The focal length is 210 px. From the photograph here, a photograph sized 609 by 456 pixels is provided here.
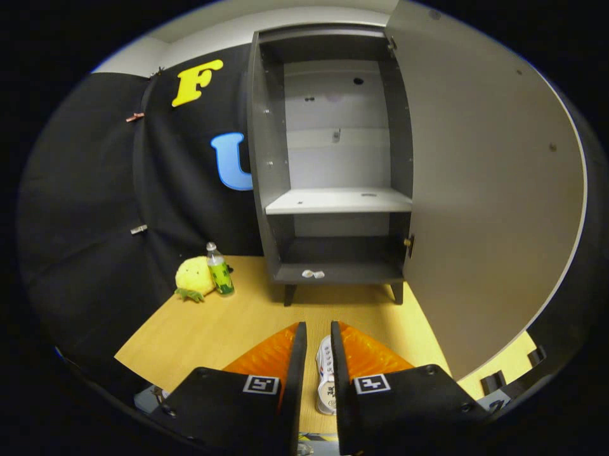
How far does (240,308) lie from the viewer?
48.1cm

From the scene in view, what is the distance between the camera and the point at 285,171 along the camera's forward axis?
56.6cm

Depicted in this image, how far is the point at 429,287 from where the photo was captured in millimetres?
267

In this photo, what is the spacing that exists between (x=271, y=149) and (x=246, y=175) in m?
0.27

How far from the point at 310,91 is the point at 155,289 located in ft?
3.60

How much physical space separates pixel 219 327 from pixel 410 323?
444 millimetres

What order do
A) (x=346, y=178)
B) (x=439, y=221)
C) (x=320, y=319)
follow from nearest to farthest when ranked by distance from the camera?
(x=439, y=221) → (x=320, y=319) → (x=346, y=178)

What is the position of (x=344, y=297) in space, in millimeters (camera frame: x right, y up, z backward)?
(101, -206, -497)

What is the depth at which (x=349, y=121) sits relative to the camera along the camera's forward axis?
542 mm

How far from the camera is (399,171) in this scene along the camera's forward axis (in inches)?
19.18

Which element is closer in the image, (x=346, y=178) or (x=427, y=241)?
(x=427, y=241)

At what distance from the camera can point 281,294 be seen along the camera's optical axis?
0.54m

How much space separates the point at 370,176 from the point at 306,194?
0.22m

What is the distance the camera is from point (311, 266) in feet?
1.61

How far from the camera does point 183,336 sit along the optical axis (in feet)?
1.22

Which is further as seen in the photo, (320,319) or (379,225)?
(379,225)

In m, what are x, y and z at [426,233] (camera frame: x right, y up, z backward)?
(0.194, -0.008, -0.291)

